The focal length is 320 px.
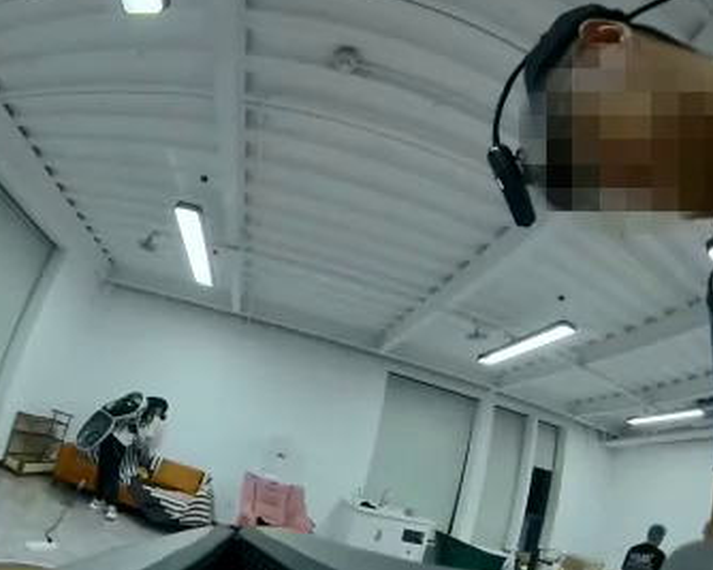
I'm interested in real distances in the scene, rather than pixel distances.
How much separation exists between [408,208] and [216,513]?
3.809 m

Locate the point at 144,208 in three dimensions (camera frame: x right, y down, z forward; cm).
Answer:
(-195.6, -86.3, 272.3)

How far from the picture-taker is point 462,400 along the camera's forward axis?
489.6cm

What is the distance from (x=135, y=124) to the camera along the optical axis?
1.927 meters

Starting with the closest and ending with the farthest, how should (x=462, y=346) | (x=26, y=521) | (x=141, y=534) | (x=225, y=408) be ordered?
(x=26, y=521)
(x=141, y=534)
(x=225, y=408)
(x=462, y=346)

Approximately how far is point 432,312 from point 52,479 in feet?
15.273

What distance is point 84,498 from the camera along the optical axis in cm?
202.0

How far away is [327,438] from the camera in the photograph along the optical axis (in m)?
3.822

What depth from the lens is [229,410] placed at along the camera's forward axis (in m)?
3.561

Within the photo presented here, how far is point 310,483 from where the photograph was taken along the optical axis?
3.484 meters

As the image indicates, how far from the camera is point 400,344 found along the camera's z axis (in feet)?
15.058

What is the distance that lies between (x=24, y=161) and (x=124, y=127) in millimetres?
1175

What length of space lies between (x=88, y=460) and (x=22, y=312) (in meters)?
1.866

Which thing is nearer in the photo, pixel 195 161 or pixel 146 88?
pixel 146 88

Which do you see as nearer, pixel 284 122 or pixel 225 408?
pixel 284 122

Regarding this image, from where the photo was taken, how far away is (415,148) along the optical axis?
207.0 centimetres

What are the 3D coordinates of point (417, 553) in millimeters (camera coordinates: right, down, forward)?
(989, 3130, 3172)

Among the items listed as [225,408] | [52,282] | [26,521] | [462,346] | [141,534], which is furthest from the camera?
[462,346]

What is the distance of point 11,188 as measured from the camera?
191.5 centimetres

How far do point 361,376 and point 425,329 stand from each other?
3.503ft

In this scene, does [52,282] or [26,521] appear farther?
[52,282]

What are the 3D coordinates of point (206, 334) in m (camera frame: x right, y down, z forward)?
(-1.967, 0.594, 3.922)

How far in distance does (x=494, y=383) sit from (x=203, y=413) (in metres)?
4.252
